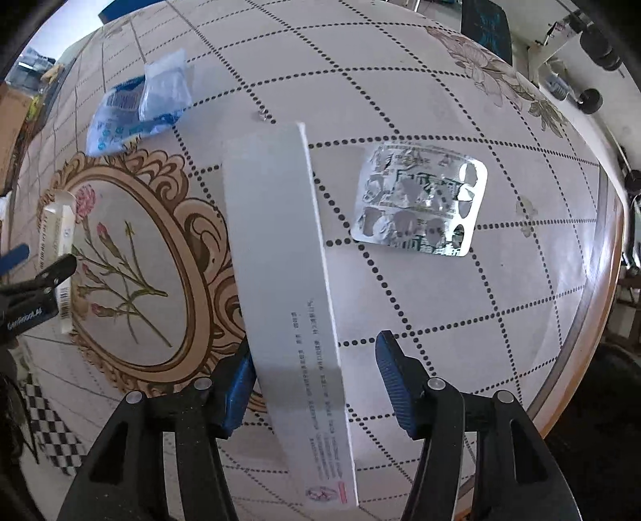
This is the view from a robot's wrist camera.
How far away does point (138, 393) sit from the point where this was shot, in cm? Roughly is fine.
6 cm
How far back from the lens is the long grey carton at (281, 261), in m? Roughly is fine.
0.09 m
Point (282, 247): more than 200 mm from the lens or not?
no
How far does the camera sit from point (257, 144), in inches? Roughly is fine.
4 in
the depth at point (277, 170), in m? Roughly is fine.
0.09 m
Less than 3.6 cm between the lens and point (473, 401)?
no
